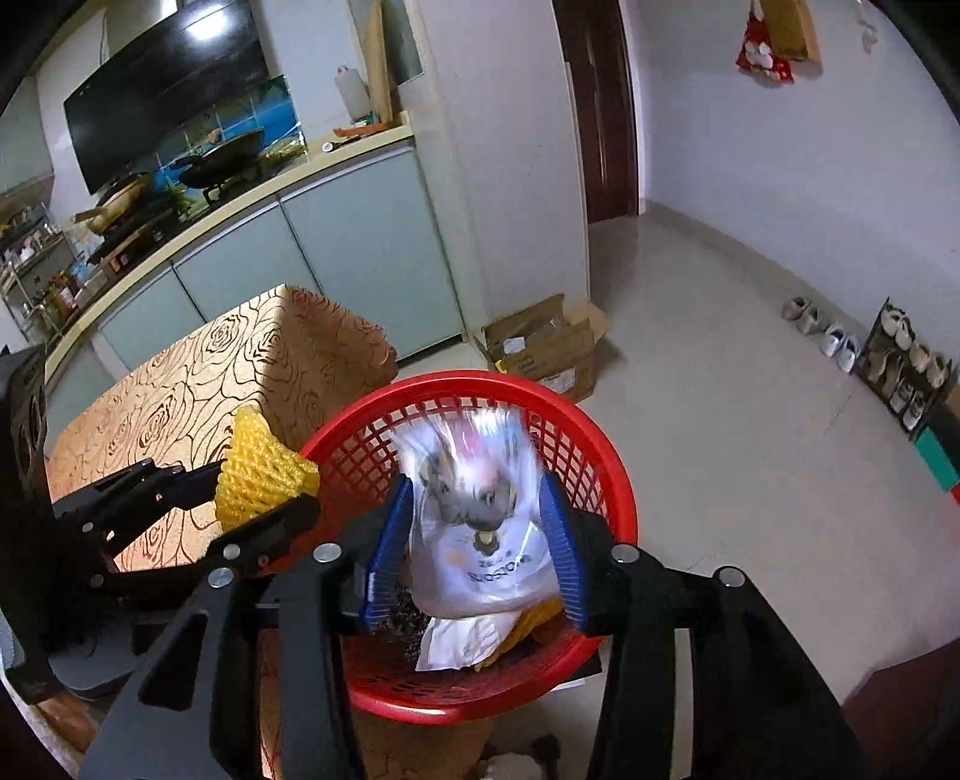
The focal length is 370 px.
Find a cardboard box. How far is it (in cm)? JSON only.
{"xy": [558, 331], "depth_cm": 90.3}
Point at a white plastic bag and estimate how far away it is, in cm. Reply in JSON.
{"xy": [478, 543], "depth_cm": 12.1}
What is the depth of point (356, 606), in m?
0.07
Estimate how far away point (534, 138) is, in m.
0.67
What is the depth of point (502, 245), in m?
0.83
